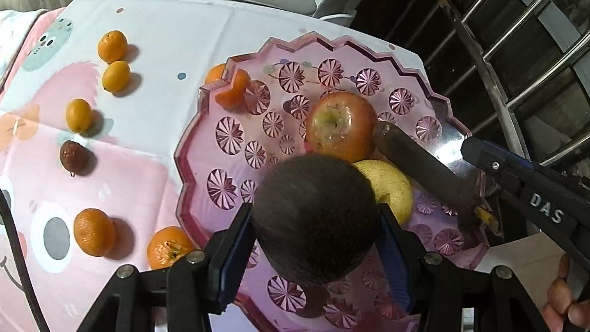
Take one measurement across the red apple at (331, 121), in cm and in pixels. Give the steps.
Actual span ≈ 5.7 cm
Opposite edges: (308, 114), (372, 134)
Span in pixels = √((372 - 308)² + (134 - 114)²) = 67 px
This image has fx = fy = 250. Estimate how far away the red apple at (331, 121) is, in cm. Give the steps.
Distance from the camera = focal length · actual span / span in pixels = 250 · 5.7 / 67 = 21.3 cm
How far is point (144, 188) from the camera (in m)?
0.186
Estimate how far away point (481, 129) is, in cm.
38.4
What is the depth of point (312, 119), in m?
0.215
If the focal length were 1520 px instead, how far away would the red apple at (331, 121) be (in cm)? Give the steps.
Distance from the camera = focal length · actual span / span in pixels = 1520 · 5.7 / 67 = 129.3 cm
